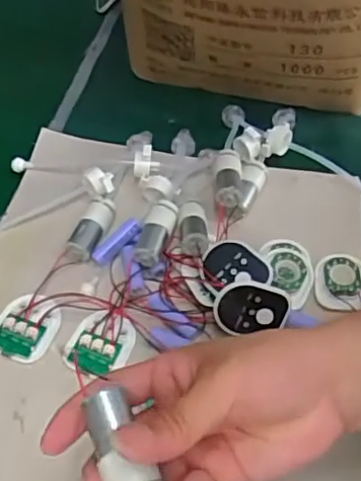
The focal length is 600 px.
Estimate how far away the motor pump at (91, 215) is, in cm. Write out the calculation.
Endpoints: (102, 169), (79, 262)
Real span ≈ 8.8 cm
Apparent span = √((102 - 79)² + (262 - 169)²) = 96 px
Depth = focal length × real span / apparent span = 600 × 8.8 / 96 = 55.0 cm
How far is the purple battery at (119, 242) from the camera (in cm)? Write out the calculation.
Endpoints: (94, 262), (139, 223)
Real span ≈ 5.2 cm
Apparent span = √((139 - 94)² + (262 - 223)²) = 60 px
Depth = focal length × real span / apparent span = 600 × 5.2 / 60 = 52.0 cm
